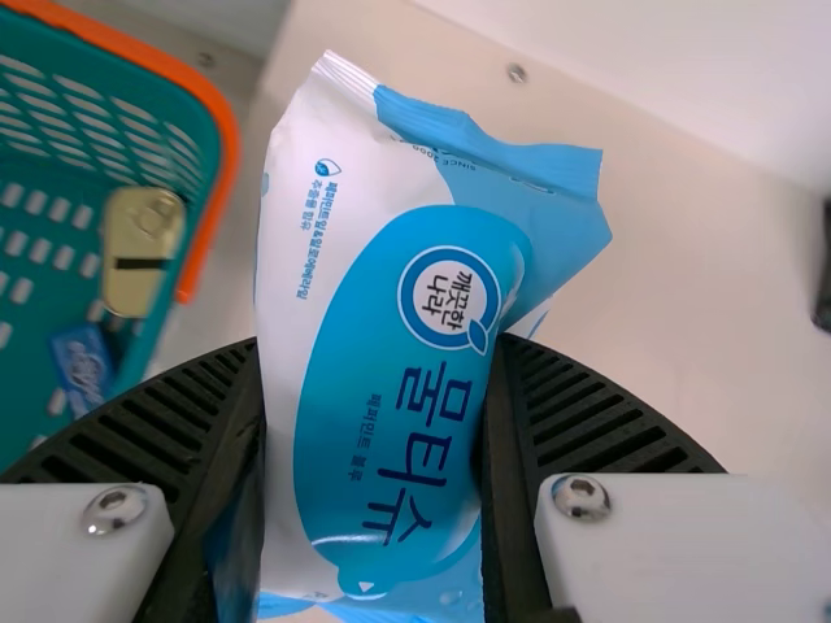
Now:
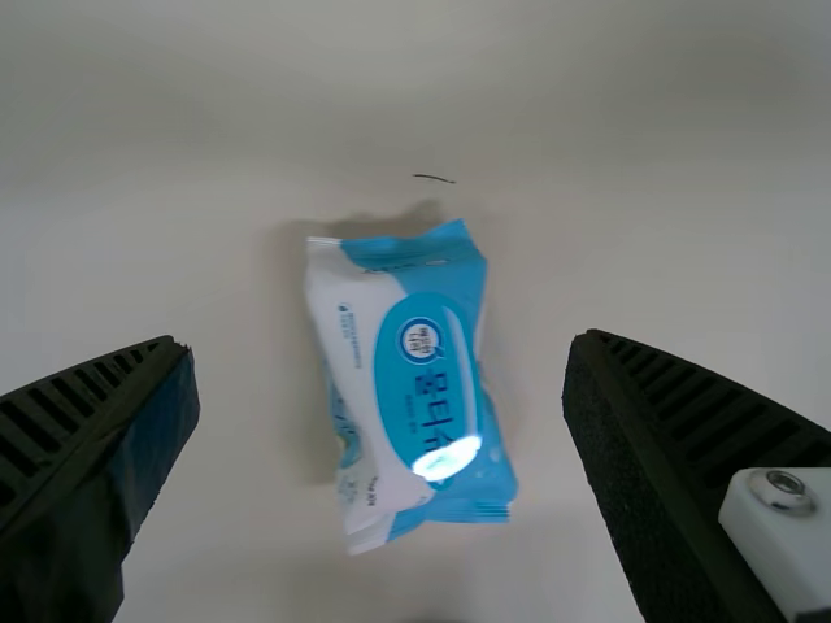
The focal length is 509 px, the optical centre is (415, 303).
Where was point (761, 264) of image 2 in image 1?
out of view
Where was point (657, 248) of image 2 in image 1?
out of view
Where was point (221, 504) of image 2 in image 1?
out of view
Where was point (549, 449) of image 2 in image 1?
out of view
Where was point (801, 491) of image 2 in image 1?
on the gripper
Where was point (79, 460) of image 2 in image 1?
on the gripper
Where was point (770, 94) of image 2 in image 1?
out of view
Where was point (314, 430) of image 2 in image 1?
out of view
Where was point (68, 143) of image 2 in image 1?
hidden
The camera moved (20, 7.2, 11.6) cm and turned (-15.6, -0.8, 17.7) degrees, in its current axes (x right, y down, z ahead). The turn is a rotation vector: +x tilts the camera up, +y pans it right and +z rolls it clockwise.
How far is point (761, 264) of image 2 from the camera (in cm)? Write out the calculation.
Match in image 1: out of view, so can't triangulate
Estimated depth ≈ 32.2 cm
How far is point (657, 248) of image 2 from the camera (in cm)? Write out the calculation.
Match in image 1: out of view, so can't triangulate
Estimated depth ≈ 30.2 cm
